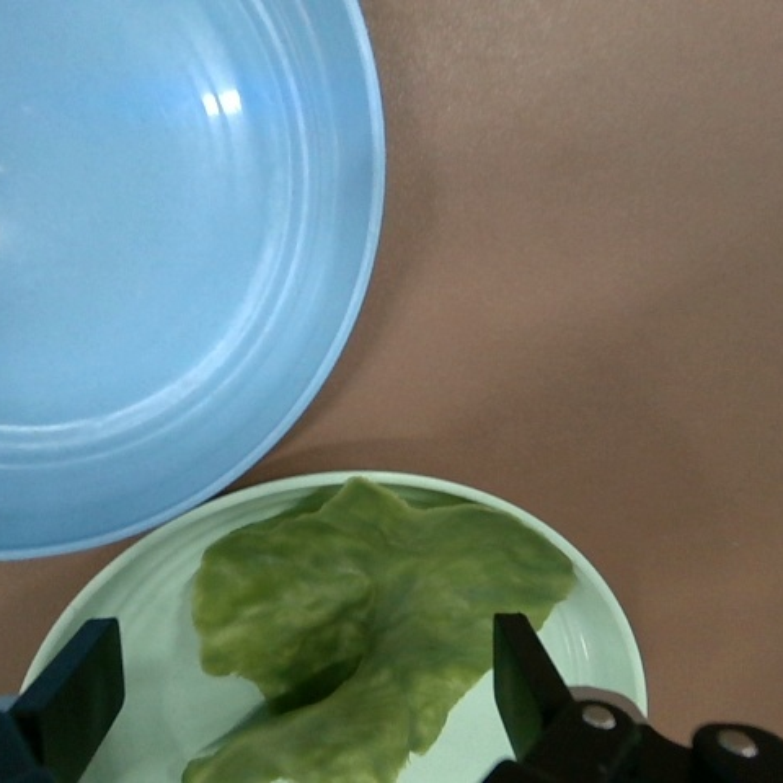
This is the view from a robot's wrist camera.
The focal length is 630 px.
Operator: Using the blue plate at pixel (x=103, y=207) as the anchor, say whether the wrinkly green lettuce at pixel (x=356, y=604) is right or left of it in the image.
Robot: right
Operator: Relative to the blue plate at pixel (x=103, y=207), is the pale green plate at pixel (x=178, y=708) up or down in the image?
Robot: down
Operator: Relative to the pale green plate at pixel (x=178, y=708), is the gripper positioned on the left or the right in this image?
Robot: right
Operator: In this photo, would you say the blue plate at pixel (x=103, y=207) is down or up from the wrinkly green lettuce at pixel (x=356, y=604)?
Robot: up
